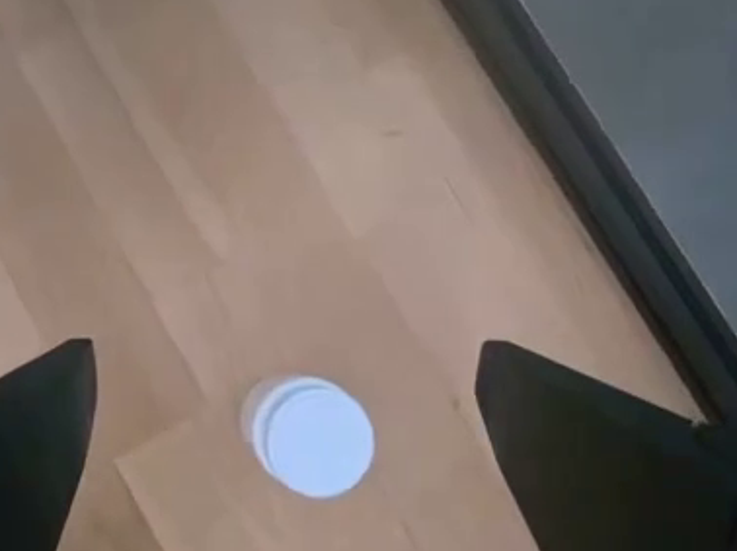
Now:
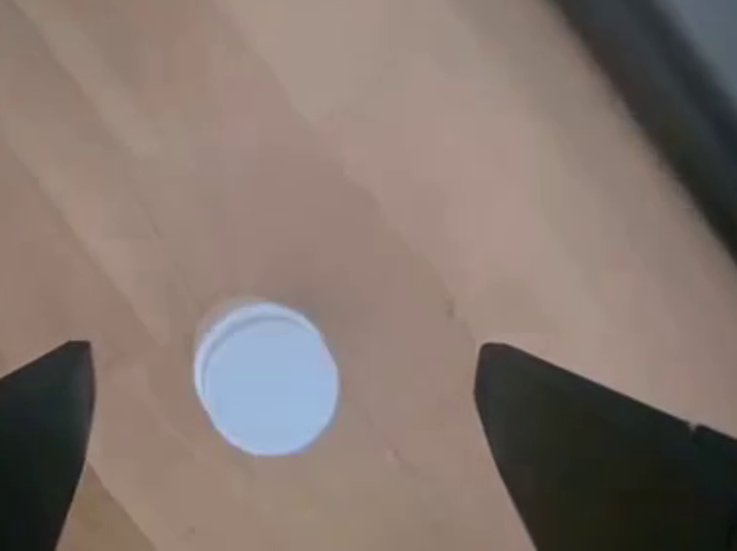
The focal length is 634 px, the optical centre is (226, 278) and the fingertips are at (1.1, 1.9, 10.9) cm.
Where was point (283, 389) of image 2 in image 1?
[328, 446]
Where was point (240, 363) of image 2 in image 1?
[296, 426]
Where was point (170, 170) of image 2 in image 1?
[239, 264]
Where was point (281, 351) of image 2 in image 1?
[330, 417]
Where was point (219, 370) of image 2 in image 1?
[278, 432]
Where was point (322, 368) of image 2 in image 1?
[360, 433]
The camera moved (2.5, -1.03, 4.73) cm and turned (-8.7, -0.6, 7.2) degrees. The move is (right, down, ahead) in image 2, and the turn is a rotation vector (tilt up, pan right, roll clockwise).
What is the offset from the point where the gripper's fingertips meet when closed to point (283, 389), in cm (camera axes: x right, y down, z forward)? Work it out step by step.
Match in image 1: (328, 446)
Lens distortion: small
Without the rotation = (328, 446) rotated by (8.7, 0.6, -7.2) degrees = (346, 333)
Parallax in x = 346 - 283 = 63 px
Pixels from centre = 346 - 226 = 120 px
Depth = (focal length * move right - pixels from centre * move ahead) / parallax = (634 * 2.5 - 120 * 4.73) / 63 = (1585 - 567.6) / 63 = 1017.4 / 63 = 16.1 cm
Right of the camera = (x - centre x) * depth / focal length = (283 - 226) * 16.1 / 634 = 1.4 cm
Down from the camera = (y - centre y) * depth / focal length = (389 - 278) * 16.1 / 634 = 2.8 cm
Offset = (right, down, depth) - fingertips = (1.4, 2.8, 16.1) - (1.1, 1.9, 10.9) = (0.3, 0.9, 5.2) cm
Between the fingers? no
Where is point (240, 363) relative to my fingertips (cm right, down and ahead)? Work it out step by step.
Match in image 1: (296, 426)
Lens distortion: small
Without the rotation = (296, 426) rotated by (8.7, 0.6, -7.2) degrees = (313, 318)
Parallax in x = 313 - 240 = 73 px
Pixels from centre = 313 - 226 = 87 px
Depth = (focal length * move right - pixels from centre * move ahead) / parallax = (634 * 2.5 - 87 * 4.73) / 73 = (1585 - 411.51) / 73 = 1173.49 / 73 = 16.1 cm
Right of the camera = (x - centre x) * depth / focal length = (240 - 226) * 16.1 / 634 = 0.4 cm
Down from the camera = (y - centre y) * depth / focal length = (363 - 278) * 16.1 / 634 = 2.2 cm
Offset = (right, down, depth) - fingertips = (0.4, 2.2, 16.1) - (1.1, 1.9, 10.9) = (-0.7, 0.3, 5.2) cm
Between the fingers? no
